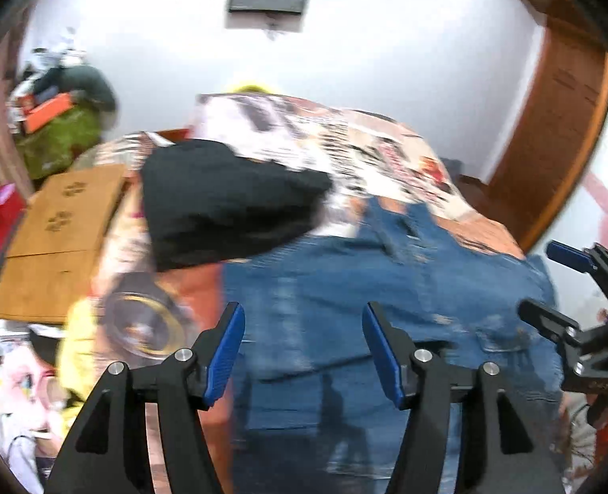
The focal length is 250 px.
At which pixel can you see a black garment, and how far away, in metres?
(223,200), 0.257 metres

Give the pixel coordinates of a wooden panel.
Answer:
(60,224)

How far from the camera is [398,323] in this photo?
243 mm

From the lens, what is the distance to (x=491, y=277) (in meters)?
0.303

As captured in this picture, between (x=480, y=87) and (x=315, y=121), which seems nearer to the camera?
(x=315, y=121)

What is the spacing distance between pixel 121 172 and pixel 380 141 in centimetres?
74.5

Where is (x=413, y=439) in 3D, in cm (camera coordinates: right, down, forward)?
(2.7, 4.7, 4.1)

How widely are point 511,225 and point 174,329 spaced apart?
2.260 meters

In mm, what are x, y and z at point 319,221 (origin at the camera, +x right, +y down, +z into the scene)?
(24, -38, 372)

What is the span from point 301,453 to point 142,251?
0.304 metres

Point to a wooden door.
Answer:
(558, 136)

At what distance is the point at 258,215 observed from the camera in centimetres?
28.4

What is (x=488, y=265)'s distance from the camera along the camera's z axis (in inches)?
12.91

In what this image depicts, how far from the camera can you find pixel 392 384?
0.223ft

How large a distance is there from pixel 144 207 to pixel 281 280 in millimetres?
206

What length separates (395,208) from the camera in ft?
1.311

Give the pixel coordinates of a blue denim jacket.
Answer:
(382, 292)

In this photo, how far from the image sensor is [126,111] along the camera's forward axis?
3.316ft

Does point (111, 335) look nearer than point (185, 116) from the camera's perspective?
Yes

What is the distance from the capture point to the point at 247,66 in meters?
1.022

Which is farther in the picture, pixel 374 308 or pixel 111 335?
pixel 111 335
